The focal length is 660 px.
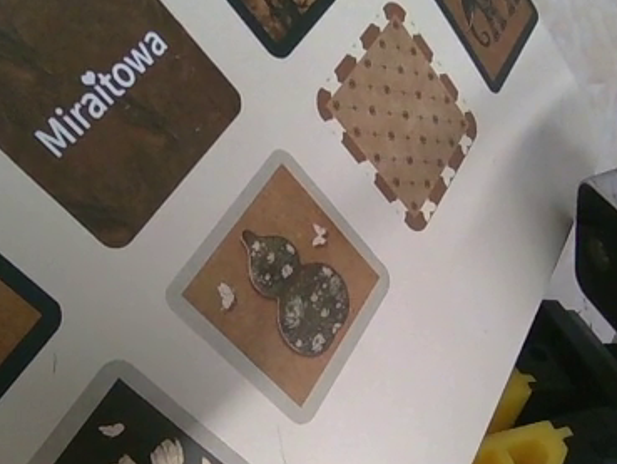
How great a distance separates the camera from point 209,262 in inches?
4.53

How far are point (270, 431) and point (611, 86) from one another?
0.362 meters

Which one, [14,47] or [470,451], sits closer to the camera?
[14,47]

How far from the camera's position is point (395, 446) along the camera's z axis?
5.36 inches

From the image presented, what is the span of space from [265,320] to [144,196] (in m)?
0.031

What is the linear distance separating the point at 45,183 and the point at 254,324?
0.043 m

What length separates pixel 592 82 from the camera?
38.9 cm

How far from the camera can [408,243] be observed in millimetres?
147

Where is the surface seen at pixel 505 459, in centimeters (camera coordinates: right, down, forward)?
(5.4, 6.2, 17.6)

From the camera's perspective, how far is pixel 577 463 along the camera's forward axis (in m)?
0.172

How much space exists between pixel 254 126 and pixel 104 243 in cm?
3.8

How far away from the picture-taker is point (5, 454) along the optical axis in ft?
0.293

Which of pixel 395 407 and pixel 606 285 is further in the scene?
pixel 606 285

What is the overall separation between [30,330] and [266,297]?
0.140 feet

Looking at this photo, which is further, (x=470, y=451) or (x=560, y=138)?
(x=560, y=138)

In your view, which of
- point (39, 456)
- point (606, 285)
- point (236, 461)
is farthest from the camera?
point (606, 285)

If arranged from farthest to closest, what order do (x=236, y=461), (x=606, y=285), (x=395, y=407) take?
(x=606, y=285) → (x=395, y=407) → (x=236, y=461)

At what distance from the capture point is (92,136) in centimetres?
10.5

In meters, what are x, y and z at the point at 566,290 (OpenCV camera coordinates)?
(0.133, 0.030, 0.339)

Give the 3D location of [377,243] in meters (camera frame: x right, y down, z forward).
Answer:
(0.015, 0.003, 0.141)

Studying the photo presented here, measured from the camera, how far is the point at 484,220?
0.165 m

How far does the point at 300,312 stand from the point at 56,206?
0.049 m

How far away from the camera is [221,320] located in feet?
0.376
